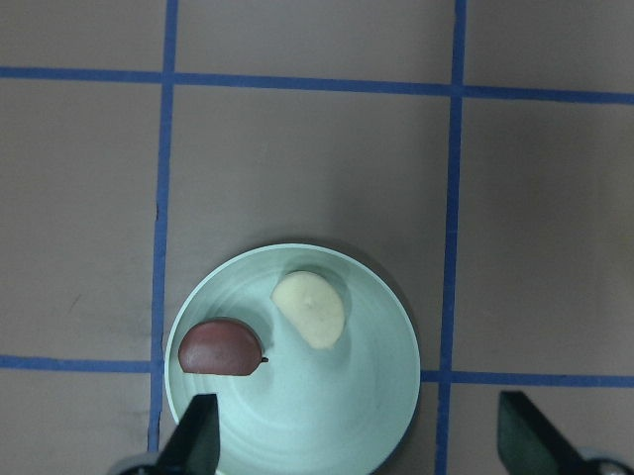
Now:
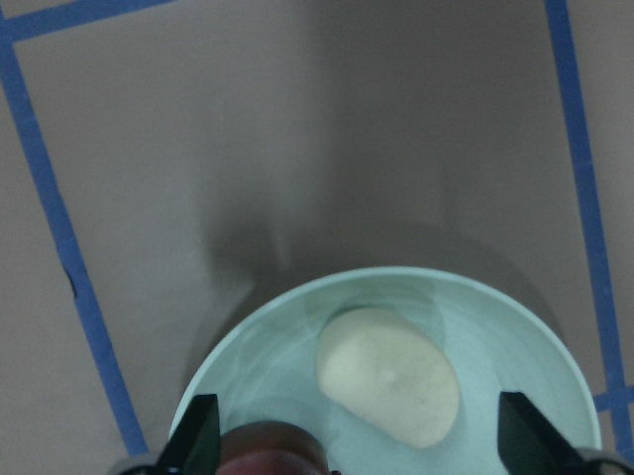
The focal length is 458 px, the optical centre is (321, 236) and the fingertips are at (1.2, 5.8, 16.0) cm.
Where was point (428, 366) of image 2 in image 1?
[330, 303]
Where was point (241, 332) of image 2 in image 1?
[238, 259]
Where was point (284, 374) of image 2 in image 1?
[254, 299]
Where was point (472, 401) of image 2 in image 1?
[356, 346]
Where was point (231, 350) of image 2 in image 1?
[229, 270]
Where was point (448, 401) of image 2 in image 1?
[336, 326]
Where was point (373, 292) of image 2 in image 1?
[317, 265]
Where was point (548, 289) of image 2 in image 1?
[415, 297]
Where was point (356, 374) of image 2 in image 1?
[291, 294]
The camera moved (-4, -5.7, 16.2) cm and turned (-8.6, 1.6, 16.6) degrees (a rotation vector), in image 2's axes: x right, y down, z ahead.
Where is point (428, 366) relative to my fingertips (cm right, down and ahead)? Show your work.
Match in image 1: (330, 303)
Lens distortion: small
With the camera's turn undone = (330, 303) rotated by (8.6, -1.6, -16.6) degrees = (326, 231)
Shift in y = 231 - 366 = -135 px
Pixels from centre = 231 - 236 = -5 px
Depth = (focal length * move down - pixels from centre * move ahead) / shift = (458 * (-5.7) - (-5) * 16.2) / (-135) = (-2610.6 - (-81)) / (-135) = -2529.6 / (-135) = 18.7 cm
Right of the camera = (x - centre x) * depth / focal length = (428 - 321) * 18.7 / 458 = 4.4 cm
Down from the camera = (y - centre y) * depth / focal length = (366 - 236) * 18.7 / 458 = 5.3 cm
Offset = (right, down, depth) - fingertips = (4.4, 5.3, 18.7) - (1.2, 5.8, 16.0) = (3.2, -0.5, 2.7) cm
If I closed now, would that point be between the fingertips? no
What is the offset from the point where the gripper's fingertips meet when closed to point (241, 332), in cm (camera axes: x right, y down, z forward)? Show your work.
Match in image 1: (238, 259)
Lens distortion: small
With the camera's turn undone = (238, 259) rotated by (8.6, -1.6, -16.6) degrees = (225, 216)
Shift in y = 216 - 332 = -116 px
Pixels from centre = 216 - 236 = -20 px
Depth = (focal length * move down - pixels from centre * move ahead) / shift = (458 * (-5.7) - (-20) * 16.2) / (-116) = (-2610.6 - (-324)) / (-116) = -2286.6 / (-116) = 19.7 cm
Right of the camera = (x - centre x) * depth / focal length = (241 - 321) * 19.7 / 458 = -3.4 cm
Down from the camera = (y - centre y) * depth / focal length = (332 - 236) * 19.7 / 458 = 4.1 cm
Offset = (right, down, depth) - fingertips = (-3.4, 4.1, 19.7) - (1.2, 5.8, 16.0) = (-4.6, -1.7, 3.7) cm
If I closed now, would that point be between the fingertips? no
